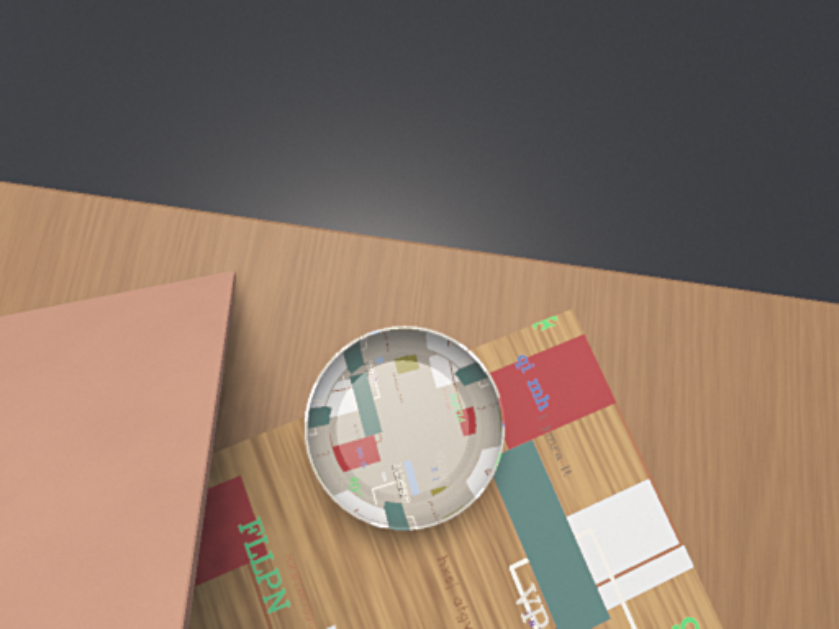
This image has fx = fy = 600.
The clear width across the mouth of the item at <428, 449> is 3.7in.
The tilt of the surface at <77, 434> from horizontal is 50 degrees.
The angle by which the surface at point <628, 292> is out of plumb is 90 degrees.
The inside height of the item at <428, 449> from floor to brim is 0.9in.
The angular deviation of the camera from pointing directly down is 14 degrees.
